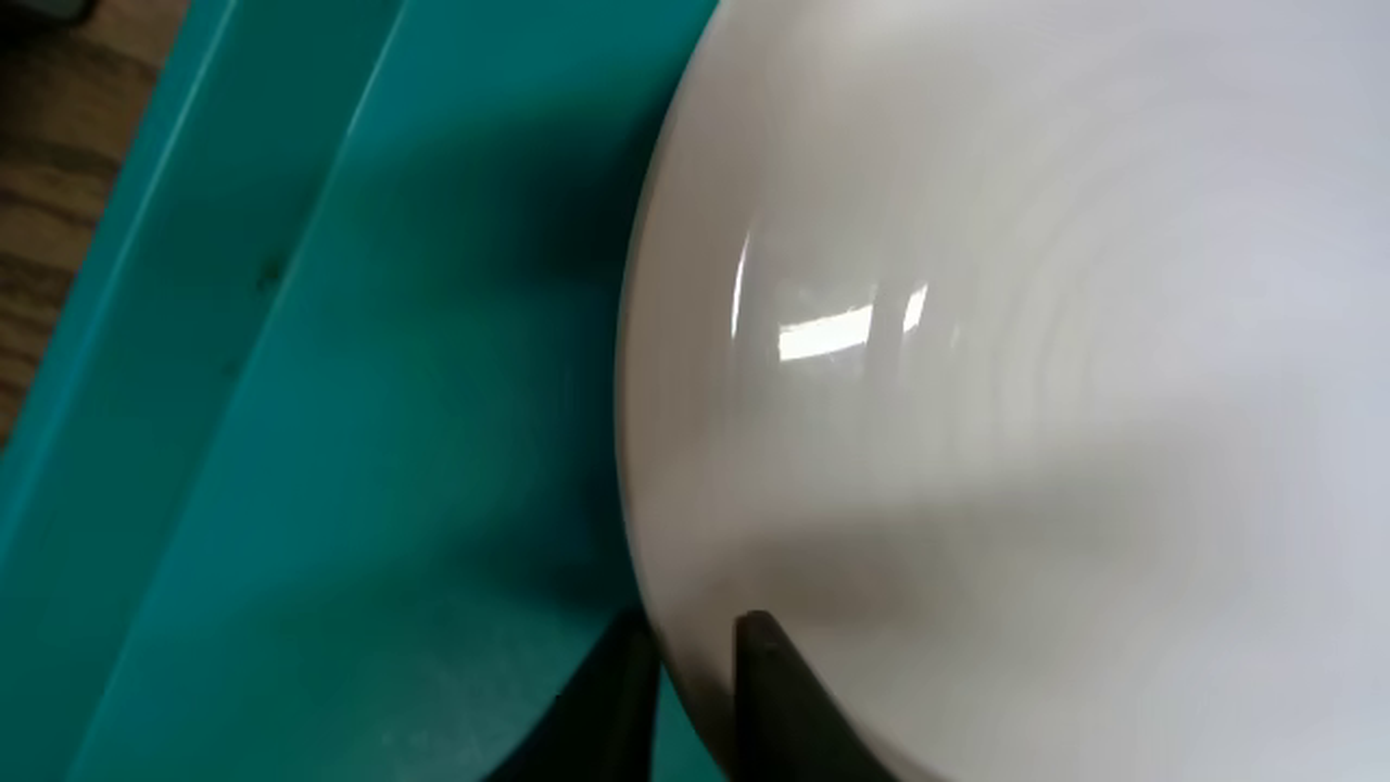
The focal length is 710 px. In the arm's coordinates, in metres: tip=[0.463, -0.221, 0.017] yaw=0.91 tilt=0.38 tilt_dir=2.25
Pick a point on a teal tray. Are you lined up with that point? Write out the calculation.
Teal tray: pixel (316, 572)
Spot straight below the gripper: (689, 642)
Gap right in the image ≈ -0.055 m
Gap up in the image ≈ 0.005 m
Image right, in the arm's axes = (cos(yaw), sin(yaw)) = (cos(0.91), sin(0.91)) = (0.614, 0.790)
Image up, in the arm's axes = (-sin(yaw), cos(yaw)) = (-0.790, 0.614)
Move = gap right * image right + gap up * image up = -0.055 * (0.614, 0.790) + 0.005 * (-0.790, 0.614) = (-0.038, -0.040) m
Target = tip + move = (0.463, -0.221) + (-0.038, -0.040) = (0.425, -0.261) m
Length of the move = sqrt((-0.038)^2 + (-0.040)^2) = 0.055 m
Lined up (within 0.02 m)? 0.055 >= 0.02, so no
